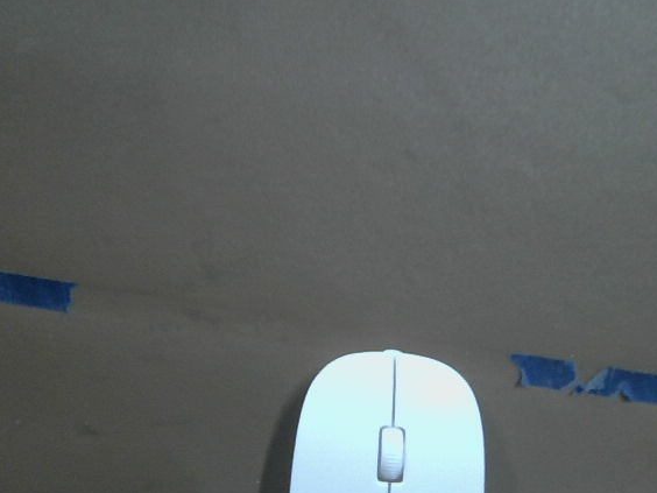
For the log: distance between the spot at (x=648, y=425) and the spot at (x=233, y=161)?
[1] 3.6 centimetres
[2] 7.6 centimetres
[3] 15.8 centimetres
[3]
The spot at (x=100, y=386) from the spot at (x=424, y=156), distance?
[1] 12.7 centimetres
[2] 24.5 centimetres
[1]
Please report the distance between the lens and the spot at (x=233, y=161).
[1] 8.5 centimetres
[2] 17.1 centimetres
[2]
